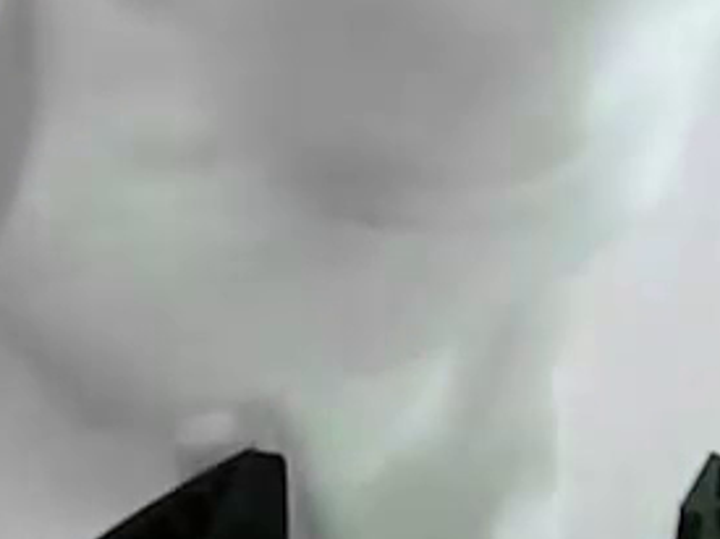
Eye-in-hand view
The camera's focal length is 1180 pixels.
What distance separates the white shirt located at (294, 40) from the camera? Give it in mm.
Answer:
106 mm
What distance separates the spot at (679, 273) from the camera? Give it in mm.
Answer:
154 mm
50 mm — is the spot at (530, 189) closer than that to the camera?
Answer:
No
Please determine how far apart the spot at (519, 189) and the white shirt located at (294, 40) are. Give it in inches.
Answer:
1.0 in
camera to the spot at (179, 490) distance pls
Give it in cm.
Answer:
12.2 cm
